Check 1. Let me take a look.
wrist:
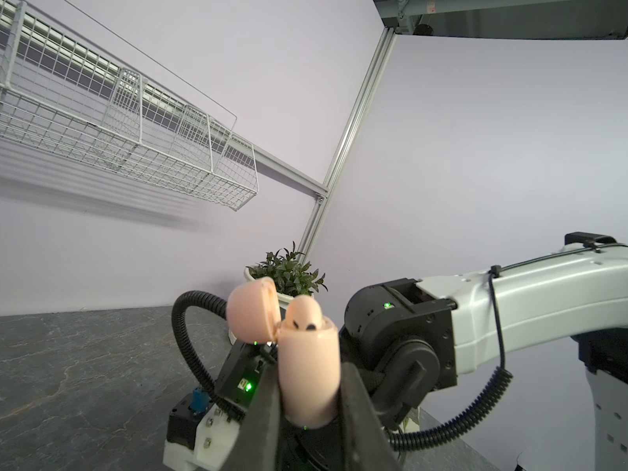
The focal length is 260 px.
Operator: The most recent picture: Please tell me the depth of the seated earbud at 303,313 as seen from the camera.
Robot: It's roughly 8.2 cm from the lens.
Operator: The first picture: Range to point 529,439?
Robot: It's roughly 61.3 cm from the lens.
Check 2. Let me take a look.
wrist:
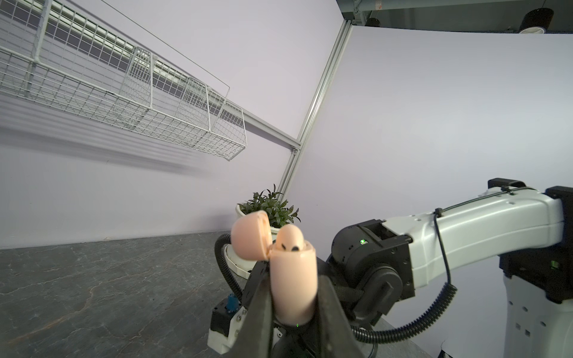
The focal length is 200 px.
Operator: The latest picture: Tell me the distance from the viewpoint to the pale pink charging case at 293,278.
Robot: Somewhere near 7.6 cm.
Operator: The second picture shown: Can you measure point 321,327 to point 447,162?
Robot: Around 78.9 cm.
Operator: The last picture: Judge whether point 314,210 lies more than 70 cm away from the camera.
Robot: Yes.
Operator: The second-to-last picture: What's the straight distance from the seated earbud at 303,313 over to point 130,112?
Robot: The distance is about 51.2 cm.
